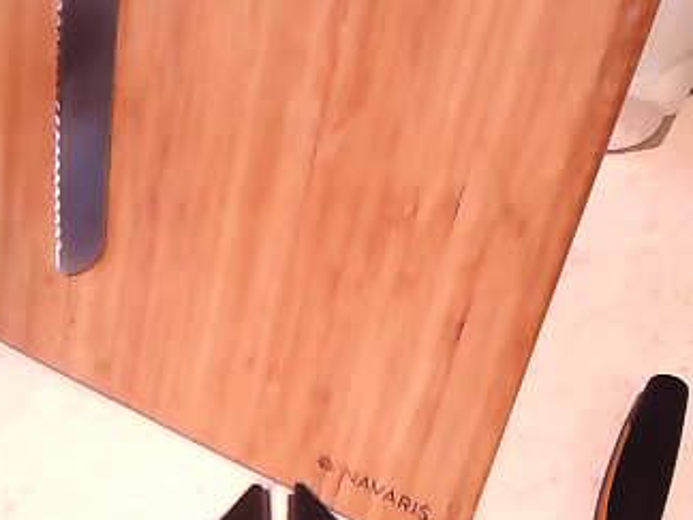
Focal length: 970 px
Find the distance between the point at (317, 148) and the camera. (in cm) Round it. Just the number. 35
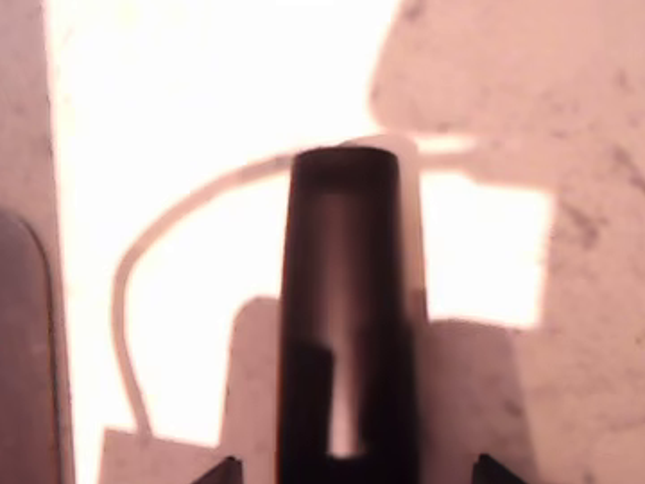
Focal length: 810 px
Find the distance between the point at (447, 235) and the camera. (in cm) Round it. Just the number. 14
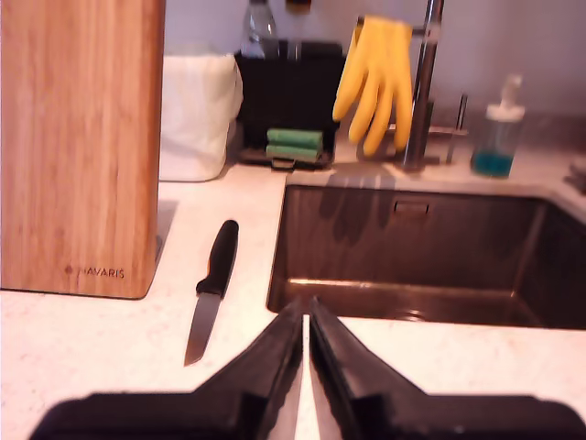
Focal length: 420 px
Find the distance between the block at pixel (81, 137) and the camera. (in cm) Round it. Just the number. 33
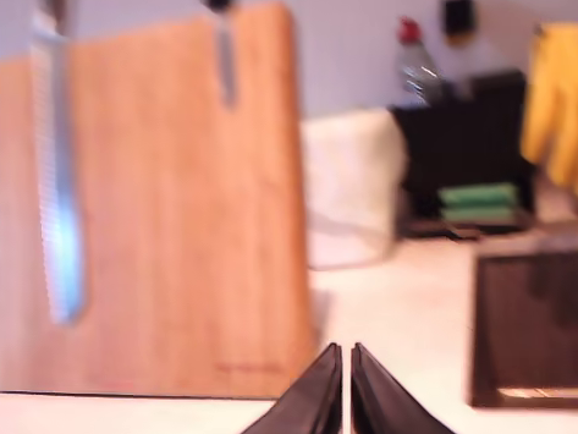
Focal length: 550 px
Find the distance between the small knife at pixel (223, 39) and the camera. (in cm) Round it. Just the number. 41
